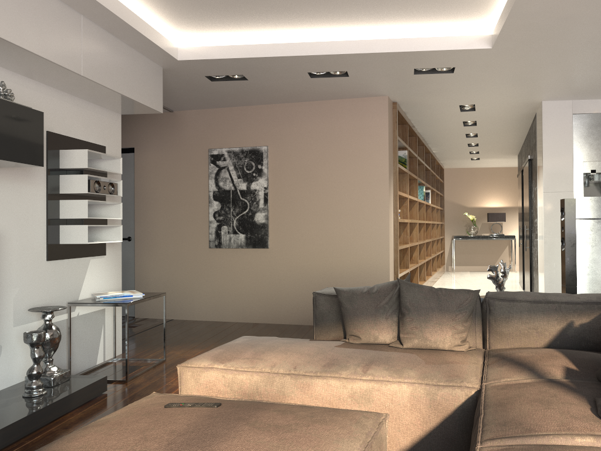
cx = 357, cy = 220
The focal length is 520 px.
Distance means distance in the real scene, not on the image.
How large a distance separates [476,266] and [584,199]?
6793mm

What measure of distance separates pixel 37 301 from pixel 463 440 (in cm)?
292

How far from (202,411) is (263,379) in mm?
712

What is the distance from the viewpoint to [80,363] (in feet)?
12.9

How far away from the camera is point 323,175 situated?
5736 mm

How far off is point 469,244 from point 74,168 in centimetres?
999

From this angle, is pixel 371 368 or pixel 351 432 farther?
pixel 371 368

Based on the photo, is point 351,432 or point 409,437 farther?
point 409,437

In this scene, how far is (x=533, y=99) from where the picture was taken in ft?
18.9

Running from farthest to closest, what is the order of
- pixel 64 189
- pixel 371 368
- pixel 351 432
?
pixel 64 189
pixel 371 368
pixel 351 432

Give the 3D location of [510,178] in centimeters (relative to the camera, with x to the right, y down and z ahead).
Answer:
(369, -100, 1239)

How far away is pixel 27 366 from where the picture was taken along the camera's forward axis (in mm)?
3395

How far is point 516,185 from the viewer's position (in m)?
12.4

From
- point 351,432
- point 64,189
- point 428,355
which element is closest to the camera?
point 351,432

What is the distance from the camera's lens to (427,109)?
6224 mm

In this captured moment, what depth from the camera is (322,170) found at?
18.8 feet

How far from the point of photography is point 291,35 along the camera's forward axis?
169 inches

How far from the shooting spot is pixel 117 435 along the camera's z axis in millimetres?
1649

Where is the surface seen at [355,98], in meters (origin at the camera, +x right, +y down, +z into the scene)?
(-0.01, -1.33, 5.65)

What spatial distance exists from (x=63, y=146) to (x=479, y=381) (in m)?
3.29

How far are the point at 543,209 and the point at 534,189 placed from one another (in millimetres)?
1048

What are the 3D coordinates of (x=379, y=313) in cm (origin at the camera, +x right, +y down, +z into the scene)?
(13, 53, 295)
